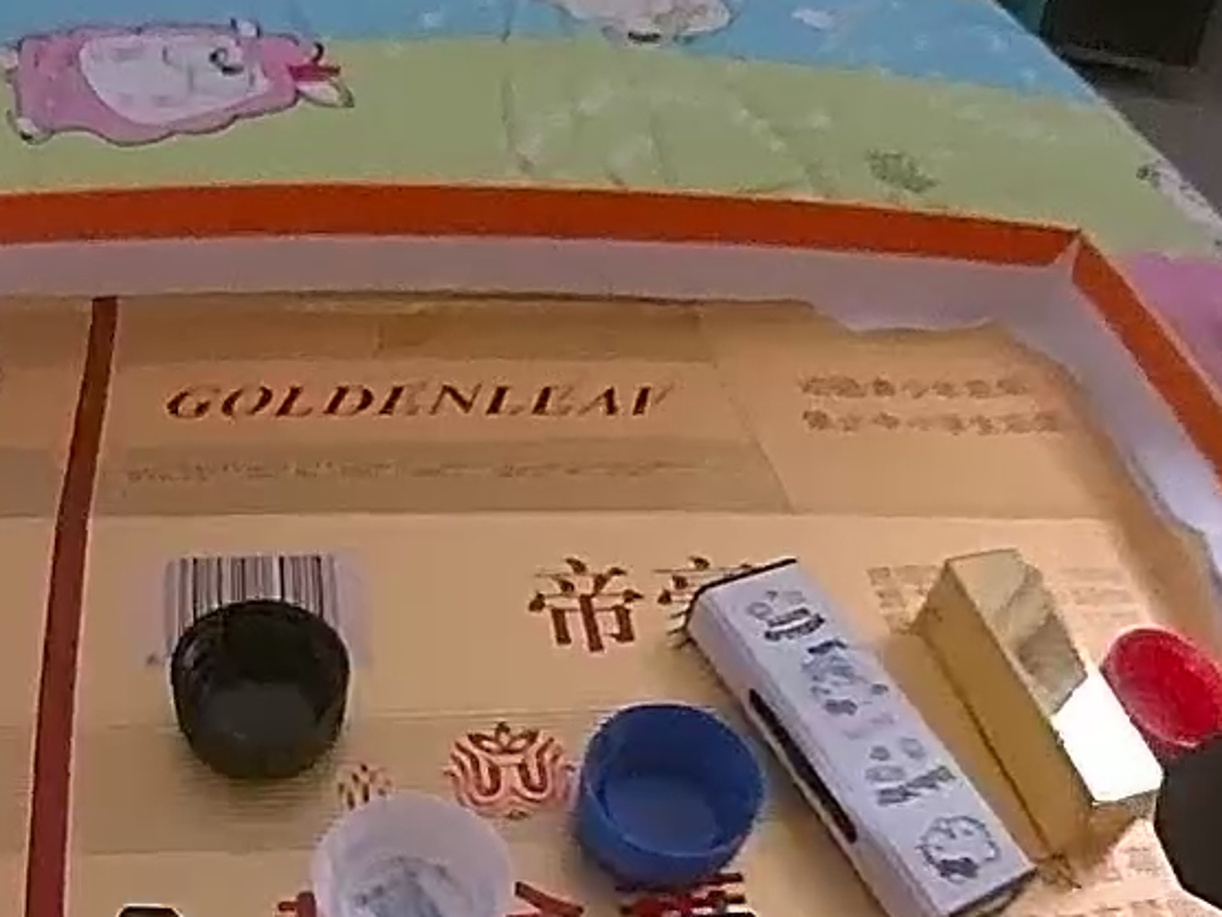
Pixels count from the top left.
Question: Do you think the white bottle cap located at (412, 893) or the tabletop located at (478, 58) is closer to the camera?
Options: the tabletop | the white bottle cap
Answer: the white bottle cap

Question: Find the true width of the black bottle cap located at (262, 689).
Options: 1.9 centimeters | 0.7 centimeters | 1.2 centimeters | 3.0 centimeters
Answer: 3.0 centimeters

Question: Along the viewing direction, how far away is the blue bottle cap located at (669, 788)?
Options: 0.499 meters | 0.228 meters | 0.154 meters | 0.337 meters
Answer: 0.228 meters

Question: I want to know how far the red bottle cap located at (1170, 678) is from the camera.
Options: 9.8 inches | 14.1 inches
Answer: 9.8 inches

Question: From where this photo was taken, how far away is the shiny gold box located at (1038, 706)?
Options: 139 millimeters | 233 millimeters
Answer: 233 millimeters

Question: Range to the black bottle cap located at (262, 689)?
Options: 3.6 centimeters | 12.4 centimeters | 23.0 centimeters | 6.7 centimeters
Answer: 23.0 centimeters

